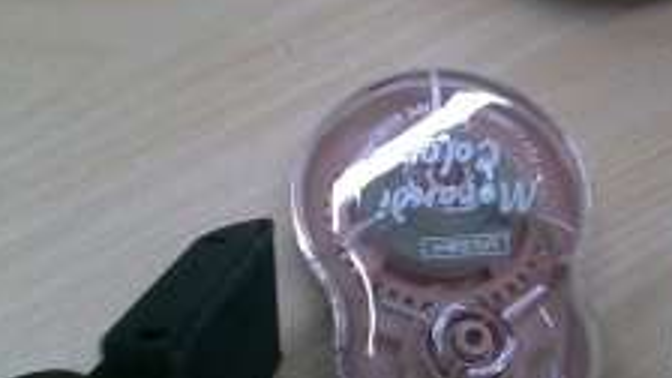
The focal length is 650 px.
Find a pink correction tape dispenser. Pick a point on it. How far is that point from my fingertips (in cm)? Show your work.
Where the fingertips would meet: pixel (484, 274), depth ~ 11.4 cm
Pink correction tape dispenser: pixel (439, 193), depth ~ 10.9 cm
Forward = object depth - fingertip depth = 10.9 - 11.4 = -0.5 cm
Right of the fingertips ~ -0.8 cm
Down from the fingertips ~ -1.4 cm
Total distance = sqrt(forward**2 + right**2 + down**2) = sqrt((-0.5)**2 + (-0.8)**2 + (-1.4)**2) = 1.7 cm
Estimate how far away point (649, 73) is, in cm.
14.8
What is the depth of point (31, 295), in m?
0.11
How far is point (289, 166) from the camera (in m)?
0.13
